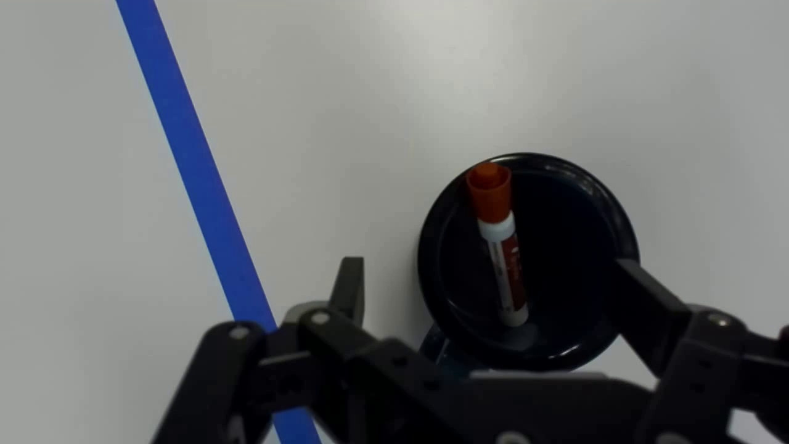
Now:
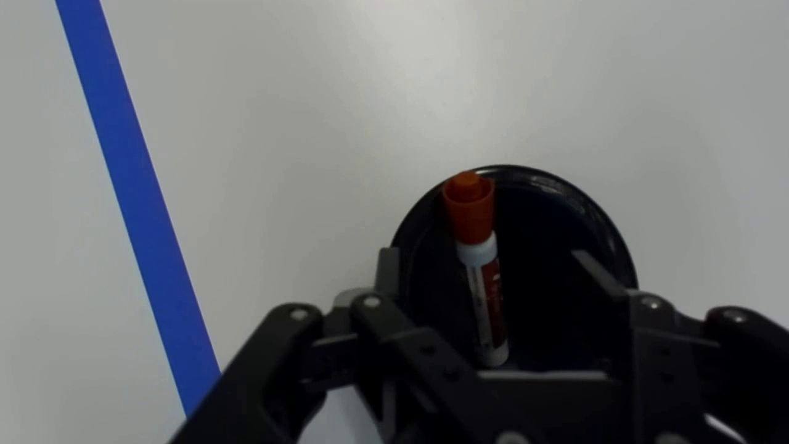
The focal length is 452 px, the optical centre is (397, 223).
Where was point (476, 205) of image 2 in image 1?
[494, 191]
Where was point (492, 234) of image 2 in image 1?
[510, 214]
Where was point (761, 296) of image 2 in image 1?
[770, 260]
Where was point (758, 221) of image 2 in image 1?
[769, 189]
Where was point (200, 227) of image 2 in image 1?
[255, 210]
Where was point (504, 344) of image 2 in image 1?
[524, 307]
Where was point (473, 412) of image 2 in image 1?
on the gripper
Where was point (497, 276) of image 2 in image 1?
[515, 249]
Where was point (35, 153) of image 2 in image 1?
[114, 151]
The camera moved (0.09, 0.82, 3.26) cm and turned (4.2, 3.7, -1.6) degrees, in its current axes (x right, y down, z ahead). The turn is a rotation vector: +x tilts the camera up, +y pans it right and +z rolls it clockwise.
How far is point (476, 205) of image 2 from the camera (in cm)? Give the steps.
Match in image 1: (494, 191)
Lens distortion: small
Corrected for the turn = (494, 191) rotated by (-4.2, -3.7, 1.6) degrees = (464, 227)
Parallax in y = 227 − 205 = 22 px
Pixels from centre = 227 − 223 = 4 px
Depth = (focal length × move down − pixels from centre × move ahead) ÷ parallax = (452 × 0.82 − 4 × 3.26) ÷ 22 = (370.64 − 13.04) ÷ 22 = 357.6 ÷ 22 = 16.3 cm
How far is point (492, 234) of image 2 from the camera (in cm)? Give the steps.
Match in image 1: (510, 214)
Lens distortion: small
Corrected for the turn = (510, 214) rotated by (-4.2, -3.7, 1.6) degrees = (479, 250)
Parallax in y = 250 − 234 = 16 px
Pixels from centre = 250 − 223 = 27 px
Depth = (focal length × move down − pixels from centre × move ahead) ÷ parallax = (452 × 0.82 − 27 × 3.26) ÷ 16 = (370.64 − 88.02) ÷ 16 = 282.62 ÷ 16 = 17.7 cm
